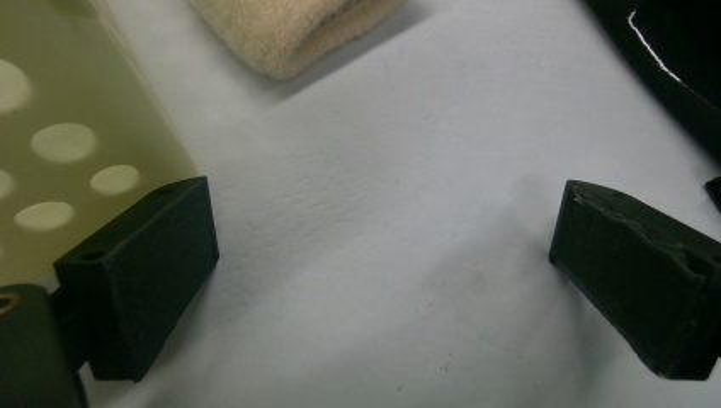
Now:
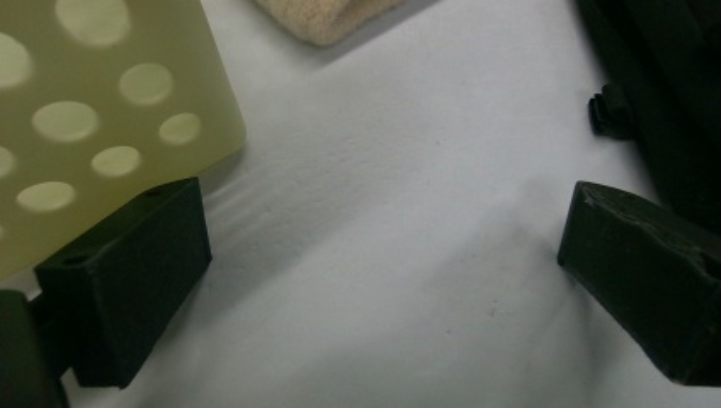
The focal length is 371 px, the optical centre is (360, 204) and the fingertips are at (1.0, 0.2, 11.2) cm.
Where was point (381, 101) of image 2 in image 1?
[341, 136]
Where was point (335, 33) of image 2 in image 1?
[294, 67]
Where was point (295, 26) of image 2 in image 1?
[251, 61]
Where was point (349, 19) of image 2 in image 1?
[309, 52]
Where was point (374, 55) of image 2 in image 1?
[335, 88]
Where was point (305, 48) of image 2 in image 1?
[263, 82]
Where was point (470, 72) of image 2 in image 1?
[434, 103]
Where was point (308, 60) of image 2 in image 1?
[267, 94]
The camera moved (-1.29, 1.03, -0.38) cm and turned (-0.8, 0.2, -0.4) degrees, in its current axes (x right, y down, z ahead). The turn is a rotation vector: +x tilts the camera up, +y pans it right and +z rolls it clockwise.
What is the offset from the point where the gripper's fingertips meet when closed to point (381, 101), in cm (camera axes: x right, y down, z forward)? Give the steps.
In image 1: (341, 136)
Lens distortion: small
Corrected for the turn = (341, 136) rotated by (0.8, -0.2, 0.4) degrees = (340, 130)
Parallax in x = 340 − 381 = -41 px
Pixels from centre = 340 − 360 = -20 px
Depth = (focal length × move right − pixels from centre × move ahead) / parallax = (371 × (-1.29) − (-20) × (-0.38)) / (-41) = (-478.59 − 7.6) / (-41) = -486.19 / (-41) = 11.9 cm
Right of the camera = (x − centre x) × depth / focal length = (381 − 360) × 11.9 / 371 = 0.7 cm
Down from the camera = (y − centre y) × depth / focal length = (101 − 204) × 11.9 / 371 = -3.3 cm
From the fingertips = (right, down, depth) − fingertips = (0.7, -3.3, 11.9) − (1.0, 0.2, 11.2) = (-0.3, -3.5, 0.7) cm
Between the fingers? no
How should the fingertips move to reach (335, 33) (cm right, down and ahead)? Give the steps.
In image 1: (294, 67)
Lens distortion: small
Corrected for the turn = (294, 67) rotated by (0.8, -0.2, 0.4) degrees = (293, 61)
Parallax in x = 293 − 335 = -42 px
Pixels from centre = 293 − 360 = -67 px
Depth = (focal length × move right − pixels from centre × move ahead) / parallax = (371 × (-1.29) − (-67) × (-0.38)) / (-42) = (-478.59 − 25.46) / (-42) = -504.05 / (-42) = 12.0 cm
Right of the camera = (x − centre x) × depth / focal length = (335 − 360) × 12.0 / 371 = -0.8 cm
Down from the camera = (y − centre y) × depth / focal length = (33 − 204) × 12.0 / 371 = -5.5 cm
From the fingertips = (right, down, depth) − fingertips = (-0.8, -5.5, 12.0) − (1.0, 0.2, 11.2) = (-1.8, -5.7, 0.8) cm
Between the fingers? no
